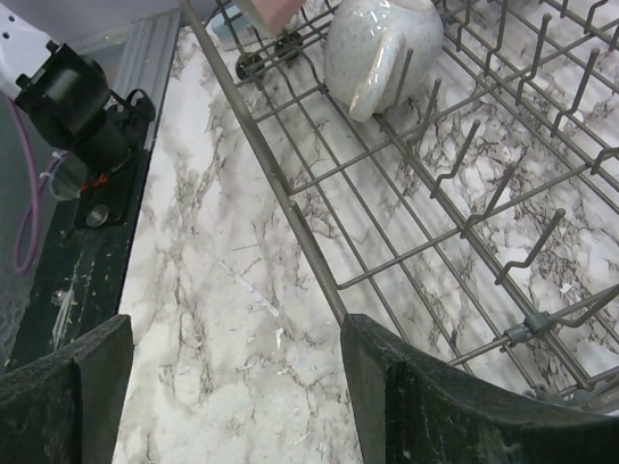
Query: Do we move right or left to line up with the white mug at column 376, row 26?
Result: Right.
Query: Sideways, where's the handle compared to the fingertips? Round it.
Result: 0.10m right.
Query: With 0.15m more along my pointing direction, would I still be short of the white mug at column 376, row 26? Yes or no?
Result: Yes.
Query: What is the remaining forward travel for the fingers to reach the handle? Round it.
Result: 0.25m.
